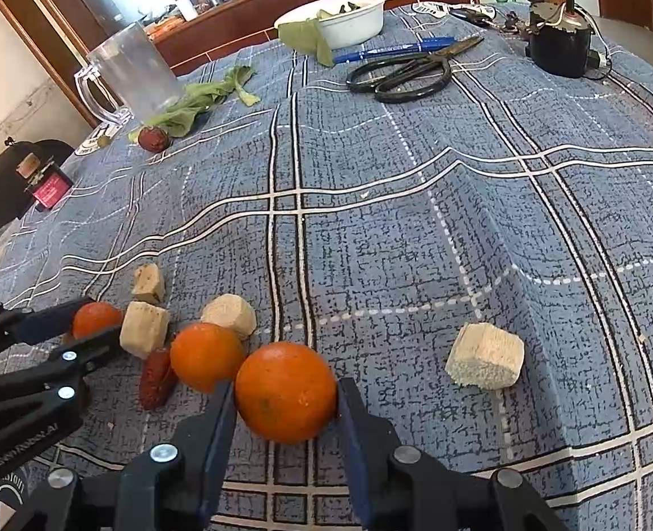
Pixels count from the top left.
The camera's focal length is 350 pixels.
Q1. Could you estimate how far point (180, 495) is from the camera, in cm?
A1. Looks like 6.0 cm.

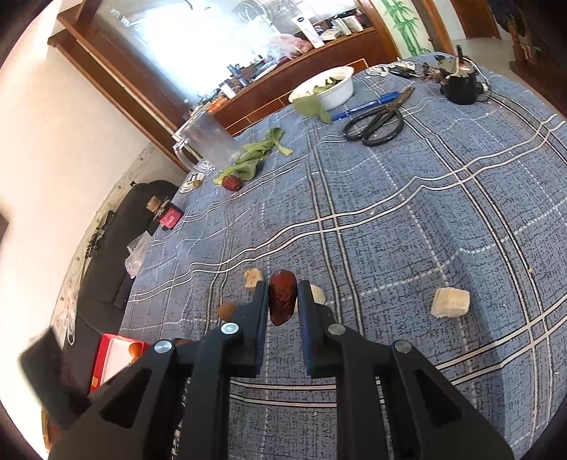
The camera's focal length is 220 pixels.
Q2. Could you estimate how far point (252, 164) is from the camera, in cm?
A2. Looks like 37.5 cm.

